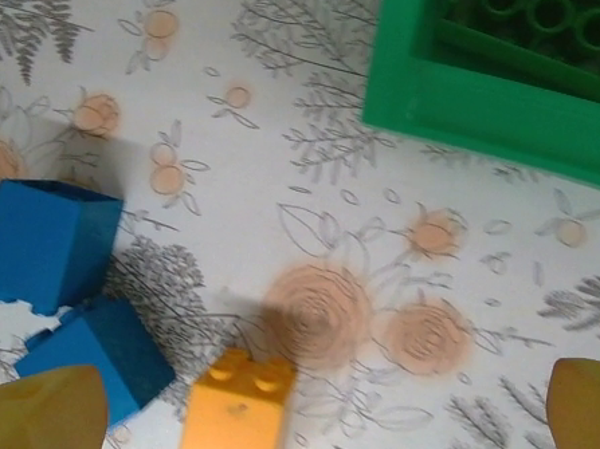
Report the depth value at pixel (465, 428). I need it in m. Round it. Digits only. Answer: 0.19
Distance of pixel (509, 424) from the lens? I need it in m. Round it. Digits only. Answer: 0.19
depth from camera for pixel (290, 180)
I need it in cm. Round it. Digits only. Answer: 20
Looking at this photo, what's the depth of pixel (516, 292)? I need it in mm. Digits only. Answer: 188
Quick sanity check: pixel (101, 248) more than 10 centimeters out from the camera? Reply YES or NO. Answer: YES
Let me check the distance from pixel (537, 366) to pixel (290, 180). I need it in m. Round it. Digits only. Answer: 0.11
